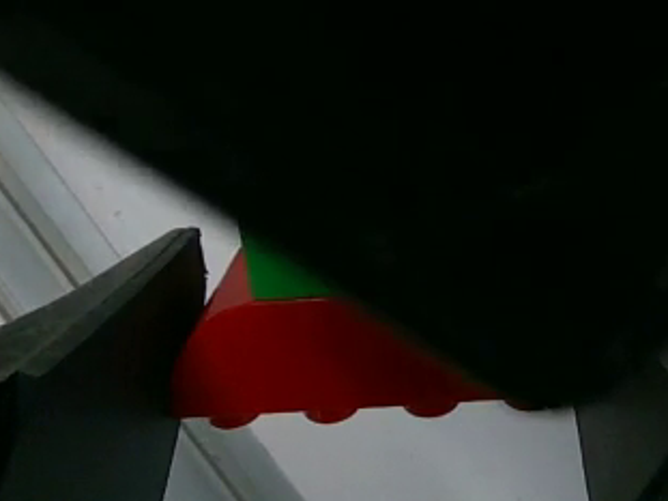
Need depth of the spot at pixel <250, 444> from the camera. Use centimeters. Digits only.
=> 31.8
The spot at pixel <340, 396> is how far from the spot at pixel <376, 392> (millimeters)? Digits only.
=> 5
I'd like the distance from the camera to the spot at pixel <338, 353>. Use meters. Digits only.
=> 0.127
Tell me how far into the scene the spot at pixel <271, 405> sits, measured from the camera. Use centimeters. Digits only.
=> 13.1
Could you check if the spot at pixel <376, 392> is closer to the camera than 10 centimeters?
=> No
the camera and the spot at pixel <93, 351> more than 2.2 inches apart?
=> Yes
